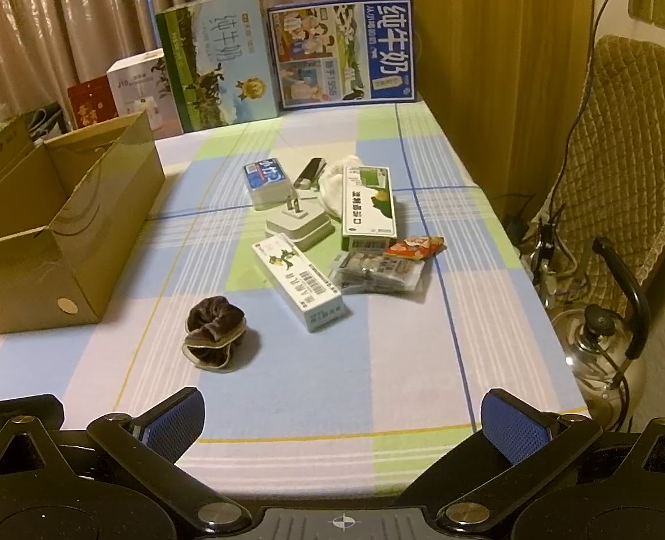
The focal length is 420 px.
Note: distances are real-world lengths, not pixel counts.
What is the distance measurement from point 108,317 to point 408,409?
335mm

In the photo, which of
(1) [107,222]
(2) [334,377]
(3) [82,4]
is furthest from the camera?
(3) [82,4]

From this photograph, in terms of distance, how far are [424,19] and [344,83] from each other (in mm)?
244

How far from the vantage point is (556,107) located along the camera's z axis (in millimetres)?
927

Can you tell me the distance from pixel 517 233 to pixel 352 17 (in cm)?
58.3

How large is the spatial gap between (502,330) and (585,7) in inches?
36.33

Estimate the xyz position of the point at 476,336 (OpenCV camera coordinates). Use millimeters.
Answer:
(126, 57, 353)

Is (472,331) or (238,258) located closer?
(472,331)

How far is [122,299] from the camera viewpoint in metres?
0.45

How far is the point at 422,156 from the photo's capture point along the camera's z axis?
0.63 meters

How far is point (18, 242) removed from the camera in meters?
0.34

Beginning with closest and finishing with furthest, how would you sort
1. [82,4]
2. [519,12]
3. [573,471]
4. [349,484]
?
1. [573,471]
2. [349,484]
3. [519,12]
4. [82,4]

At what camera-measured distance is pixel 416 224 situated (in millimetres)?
496

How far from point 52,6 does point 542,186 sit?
6.684ft

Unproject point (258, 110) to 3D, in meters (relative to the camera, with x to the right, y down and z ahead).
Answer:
(-0.152, -0.327, 0.816)

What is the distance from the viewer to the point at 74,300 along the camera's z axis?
393 mm

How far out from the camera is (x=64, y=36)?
1.38m

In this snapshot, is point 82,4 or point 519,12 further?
point 82,4

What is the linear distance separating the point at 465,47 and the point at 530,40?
0.17 metres

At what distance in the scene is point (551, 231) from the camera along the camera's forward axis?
80.7 cm

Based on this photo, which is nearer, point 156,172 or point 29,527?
point 29,527

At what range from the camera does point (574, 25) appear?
782 mm

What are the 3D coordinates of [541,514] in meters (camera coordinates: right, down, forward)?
(0.032, 0.037, 0.051)
